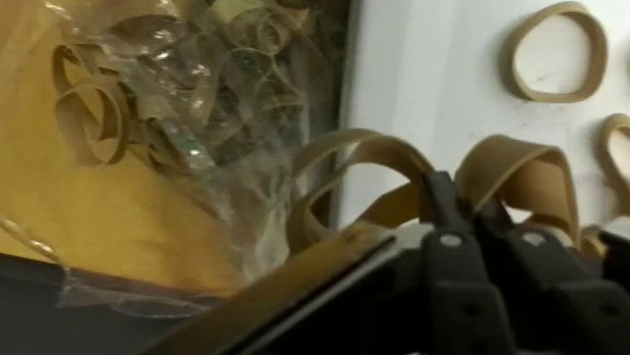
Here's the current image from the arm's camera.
**Question:** does the camera sit more than 5 in from the surface at (x=599, y=169)
**Answer:** yes

**Question:** What's the as-the-crow-flies distance from the surface at (x=240, y=28) to the surface at (x=328, y=83)? (in inches)
**Answer:** 2.4 in

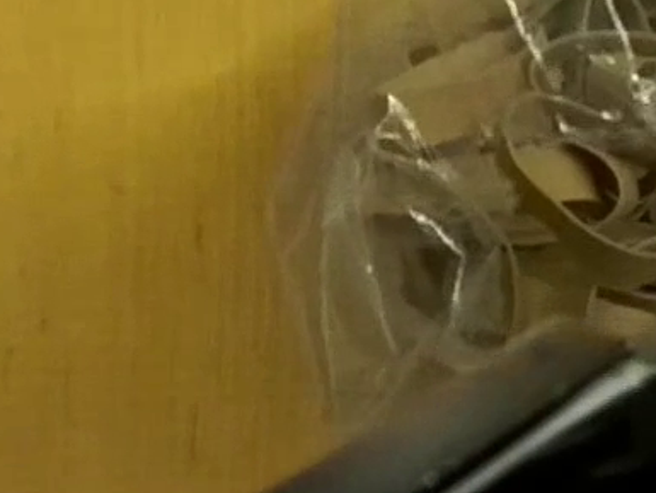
**Question:** does the camera sit more than 40 in from the surface at (x=45, y=75)
**Answer:** no

**Question:** What's the as-the-crow-flies distance from the surface at (x=79, y=268) to the surface at (x=45, y=75)? (in inches)
**Answer:** 2.5 in

